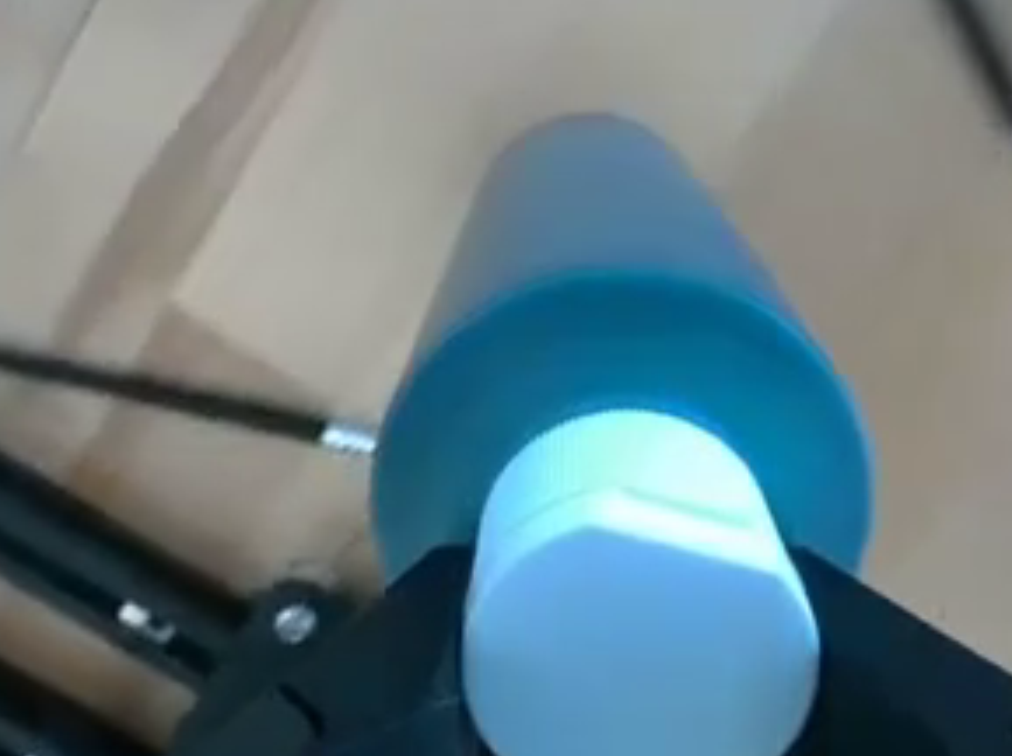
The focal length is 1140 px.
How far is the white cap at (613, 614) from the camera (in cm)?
8.3
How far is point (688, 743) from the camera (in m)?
0.09
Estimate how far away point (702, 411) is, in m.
0.11
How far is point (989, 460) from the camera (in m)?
0.28
